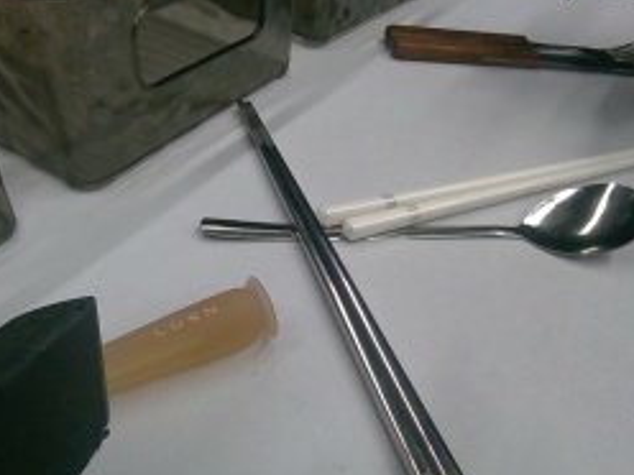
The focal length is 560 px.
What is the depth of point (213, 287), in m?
0.200
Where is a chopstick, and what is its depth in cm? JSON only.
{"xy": [379, 213], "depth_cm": 22.9}
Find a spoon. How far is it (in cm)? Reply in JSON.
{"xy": [594, 215], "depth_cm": 22.8}
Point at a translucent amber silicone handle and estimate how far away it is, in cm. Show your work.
Location: (226, 323)
Edge pixels: (174, 311), (197, 363)
Apparent size = sqrt((197 - 174)^2 + (363 - 311)^2) = 57 px
Physical size: about 1.7 cm
Depth = focal length * physical size / apparent size = 560 * 1.7 / 57 = 16.7 cm
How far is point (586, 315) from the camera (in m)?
0.214
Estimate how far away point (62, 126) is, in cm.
20.4
